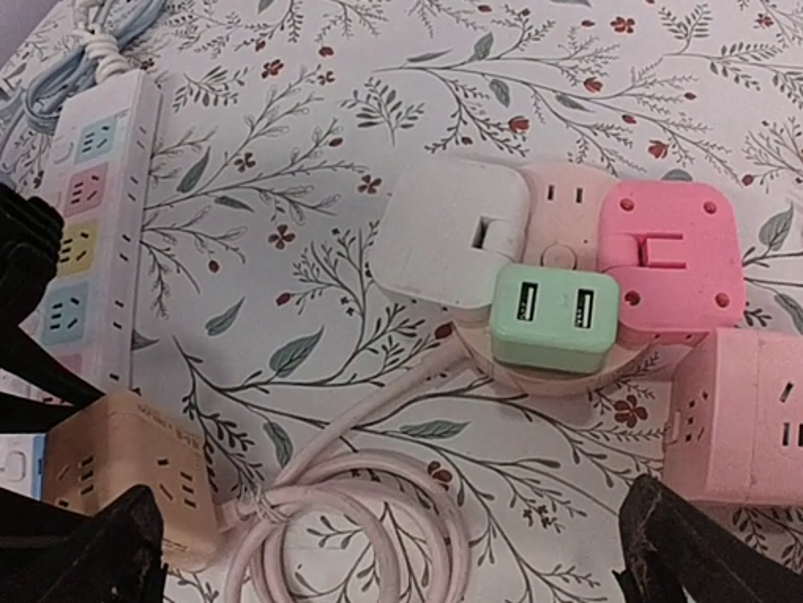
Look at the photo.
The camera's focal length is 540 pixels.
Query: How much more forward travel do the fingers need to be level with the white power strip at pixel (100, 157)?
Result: 24.3 centimetres
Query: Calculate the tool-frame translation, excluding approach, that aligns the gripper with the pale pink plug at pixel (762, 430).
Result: 12.1 centimetres to the right and 2.5 centimetres down
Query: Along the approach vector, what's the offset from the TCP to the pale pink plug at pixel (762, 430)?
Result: 3.5 centimetres
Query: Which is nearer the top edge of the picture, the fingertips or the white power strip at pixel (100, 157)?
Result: the white power strip at pixel (100, 157)
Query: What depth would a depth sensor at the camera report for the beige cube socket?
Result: 17.2 centimetres
